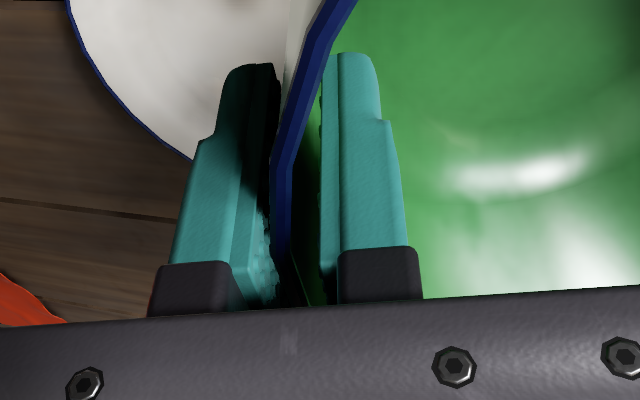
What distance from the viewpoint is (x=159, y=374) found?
0.066 m

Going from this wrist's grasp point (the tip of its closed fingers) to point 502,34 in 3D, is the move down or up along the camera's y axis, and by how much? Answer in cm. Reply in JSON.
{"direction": "up", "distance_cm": 3.3}

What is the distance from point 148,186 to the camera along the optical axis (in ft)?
1.555

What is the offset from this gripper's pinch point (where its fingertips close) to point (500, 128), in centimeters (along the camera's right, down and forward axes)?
(6.6, -0.8, 6.9)

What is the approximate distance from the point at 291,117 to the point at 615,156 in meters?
0.168

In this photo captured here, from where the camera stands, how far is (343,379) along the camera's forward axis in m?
0.063

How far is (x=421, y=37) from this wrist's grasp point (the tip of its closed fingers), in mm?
56

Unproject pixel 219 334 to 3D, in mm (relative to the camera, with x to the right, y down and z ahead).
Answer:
(-12, 16, 69)

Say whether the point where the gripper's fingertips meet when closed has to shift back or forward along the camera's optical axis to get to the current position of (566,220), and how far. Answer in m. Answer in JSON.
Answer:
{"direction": "forward", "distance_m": 0.068}

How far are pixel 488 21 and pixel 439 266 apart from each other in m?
0.076

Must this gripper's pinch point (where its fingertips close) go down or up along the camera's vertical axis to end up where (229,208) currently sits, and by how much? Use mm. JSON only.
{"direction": "down", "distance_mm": 19}

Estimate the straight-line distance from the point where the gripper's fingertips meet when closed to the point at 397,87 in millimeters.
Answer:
56

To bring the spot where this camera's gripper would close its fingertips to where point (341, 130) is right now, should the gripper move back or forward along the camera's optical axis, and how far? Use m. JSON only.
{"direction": "back", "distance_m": 0.032}

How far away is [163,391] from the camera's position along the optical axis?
0.213 feet

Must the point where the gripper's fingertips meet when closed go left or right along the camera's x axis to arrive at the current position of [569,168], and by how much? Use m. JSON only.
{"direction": "right", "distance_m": 0.092}

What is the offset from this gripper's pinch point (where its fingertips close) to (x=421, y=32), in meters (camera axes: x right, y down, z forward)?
(0.032, -0.031, 0.033)

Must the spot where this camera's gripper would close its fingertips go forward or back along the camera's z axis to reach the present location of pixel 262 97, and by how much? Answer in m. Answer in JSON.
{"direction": "back", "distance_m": 0.021}

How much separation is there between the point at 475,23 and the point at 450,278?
0.078 meters

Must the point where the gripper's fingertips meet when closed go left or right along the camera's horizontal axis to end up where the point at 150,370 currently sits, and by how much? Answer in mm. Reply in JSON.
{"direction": "left", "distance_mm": 18}

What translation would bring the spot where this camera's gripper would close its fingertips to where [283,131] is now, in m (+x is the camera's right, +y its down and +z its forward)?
(-0.003, 0.008, -0.054)
